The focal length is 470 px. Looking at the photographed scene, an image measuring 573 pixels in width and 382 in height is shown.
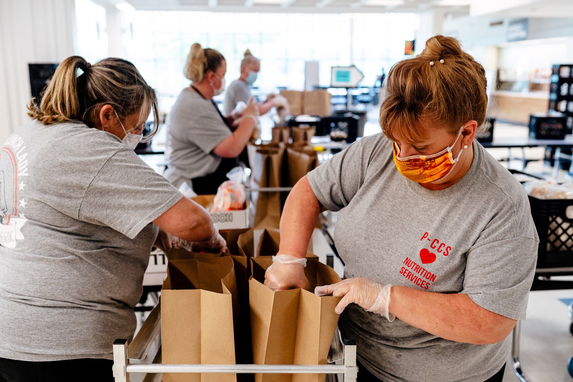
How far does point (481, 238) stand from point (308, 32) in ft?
64.7

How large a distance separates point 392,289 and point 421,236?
0.16m

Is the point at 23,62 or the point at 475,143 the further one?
the point at 23,62

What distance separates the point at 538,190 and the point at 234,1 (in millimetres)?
13566

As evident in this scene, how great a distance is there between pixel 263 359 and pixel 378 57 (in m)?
21.0

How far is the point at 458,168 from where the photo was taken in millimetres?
1191

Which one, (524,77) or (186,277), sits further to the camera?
(524,77)

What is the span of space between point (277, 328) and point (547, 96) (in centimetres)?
1568

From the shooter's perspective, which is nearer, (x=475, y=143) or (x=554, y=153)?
(x=475, y=143)

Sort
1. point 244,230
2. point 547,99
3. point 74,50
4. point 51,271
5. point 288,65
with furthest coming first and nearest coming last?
point 288,65 → point 547,99 → point 74,50 → point 244,230 → point 51,271

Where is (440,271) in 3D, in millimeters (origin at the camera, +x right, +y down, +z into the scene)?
(378, 198, 1155)

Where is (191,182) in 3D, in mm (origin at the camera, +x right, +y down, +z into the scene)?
(-615, -56, 3069)

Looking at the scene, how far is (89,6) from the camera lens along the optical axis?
11262mm

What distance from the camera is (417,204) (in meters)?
1.23

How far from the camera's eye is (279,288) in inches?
47.5

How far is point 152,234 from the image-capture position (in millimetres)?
1455

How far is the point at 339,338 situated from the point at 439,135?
56cm

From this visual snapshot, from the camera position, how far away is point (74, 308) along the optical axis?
1259 mm

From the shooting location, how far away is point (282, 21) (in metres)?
19.4

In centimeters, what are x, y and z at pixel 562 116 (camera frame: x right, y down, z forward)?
(348, -93, 592)

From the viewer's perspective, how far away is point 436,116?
1076mm

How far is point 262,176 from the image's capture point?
8.22 feet

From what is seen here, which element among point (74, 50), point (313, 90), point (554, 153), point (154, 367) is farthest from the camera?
point (554, 153)
